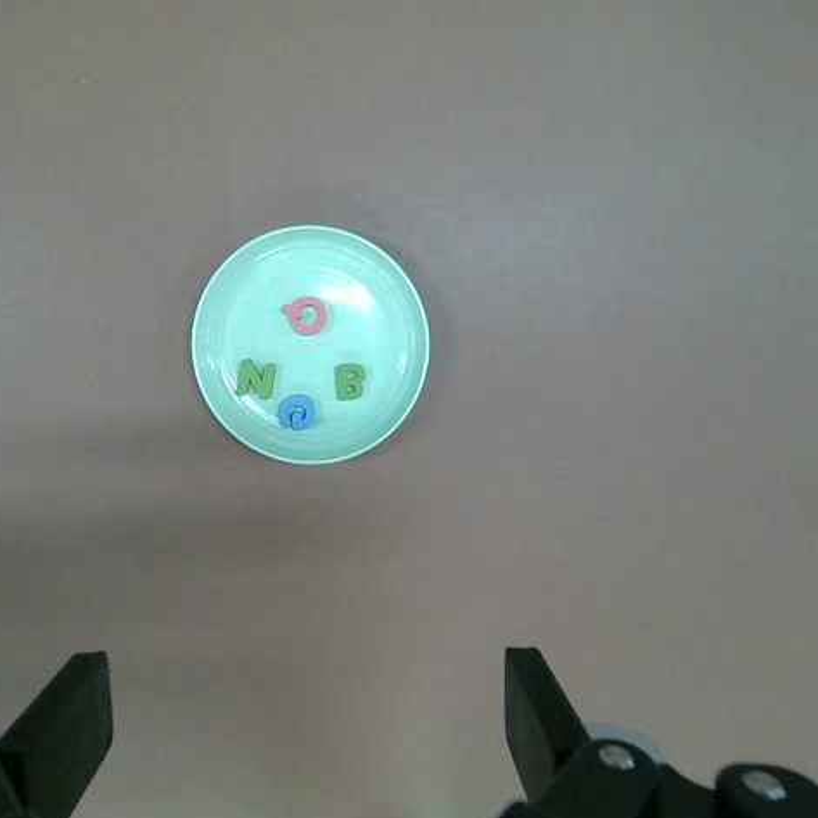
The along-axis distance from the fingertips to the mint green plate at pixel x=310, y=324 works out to seventeen inches.
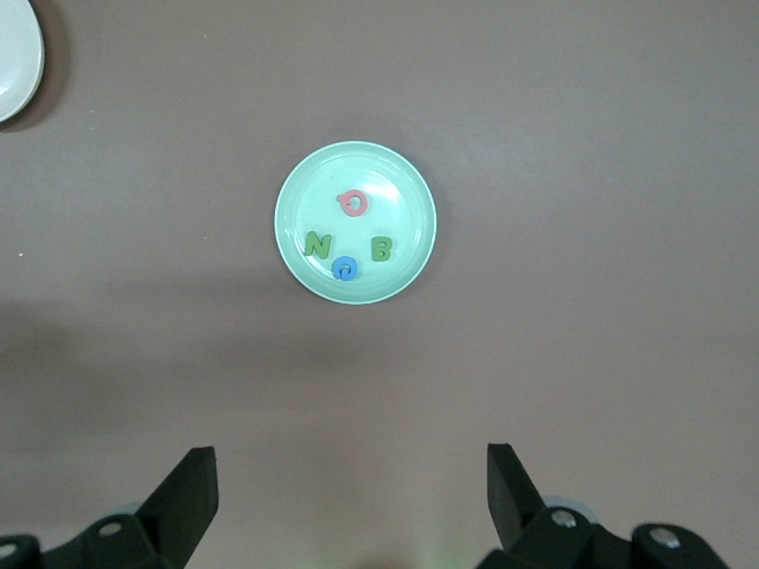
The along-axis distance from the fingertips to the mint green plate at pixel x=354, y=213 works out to seventeen inches.
